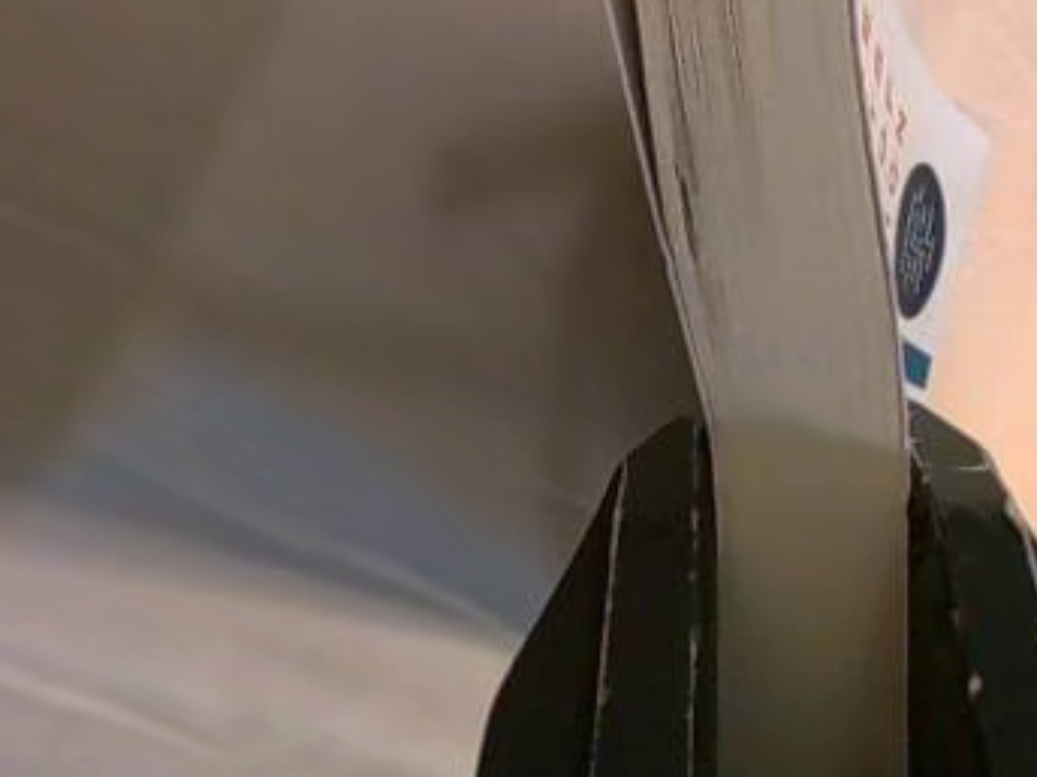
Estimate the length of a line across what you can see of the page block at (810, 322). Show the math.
Physical size ≈ 1.4 cm
Edge pixels: (690, 333), (891, 315)
Apparent size = √((891 - 690)² + (333 - 315)²) = 202 px
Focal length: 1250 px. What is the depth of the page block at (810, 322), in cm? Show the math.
Distance = focal length × physical size / apparent size = 1250 × 1.4 / 202 = 8.7 cm
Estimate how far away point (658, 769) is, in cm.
6.8
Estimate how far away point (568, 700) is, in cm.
7.2
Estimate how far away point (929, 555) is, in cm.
8.1
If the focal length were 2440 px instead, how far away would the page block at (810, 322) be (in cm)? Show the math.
Distance = focal length × physical size / apparent size = 2440 × 1.4 / 202 = 16.9 cm
